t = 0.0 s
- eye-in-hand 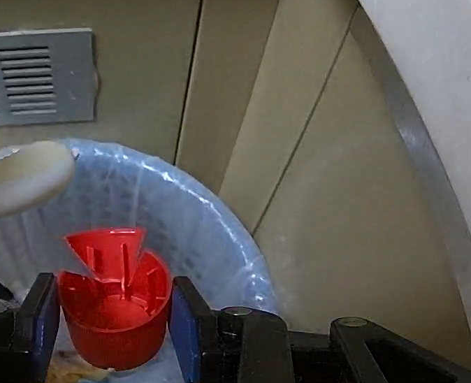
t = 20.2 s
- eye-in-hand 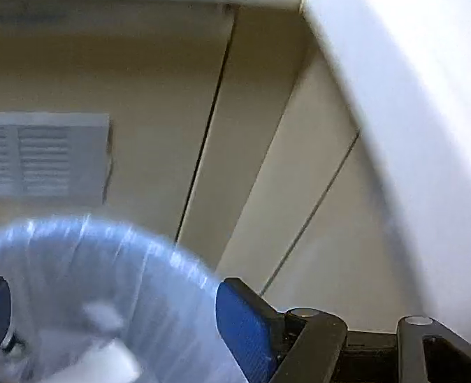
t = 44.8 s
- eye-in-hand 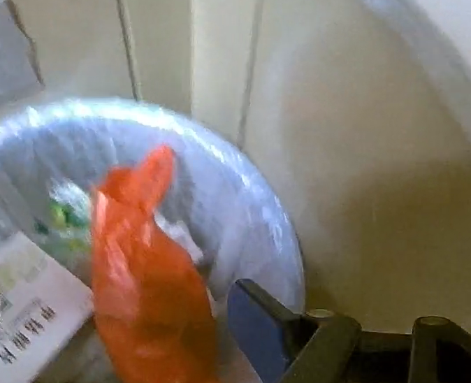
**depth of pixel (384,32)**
Around 6.3 in.

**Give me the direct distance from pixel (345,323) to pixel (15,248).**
Around 10.4 in.

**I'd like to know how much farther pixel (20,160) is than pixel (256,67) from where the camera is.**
Around 2.1 in.

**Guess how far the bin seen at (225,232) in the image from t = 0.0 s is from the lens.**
Around 13.3 in.

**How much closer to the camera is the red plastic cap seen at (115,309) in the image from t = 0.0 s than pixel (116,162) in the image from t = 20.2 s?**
7.2 in.

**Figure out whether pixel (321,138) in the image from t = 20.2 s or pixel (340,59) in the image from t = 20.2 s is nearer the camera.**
Pixel (340,59) in the image from t = 20.2 s.

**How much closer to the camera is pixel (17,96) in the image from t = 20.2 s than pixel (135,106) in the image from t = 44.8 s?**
2.4 in.

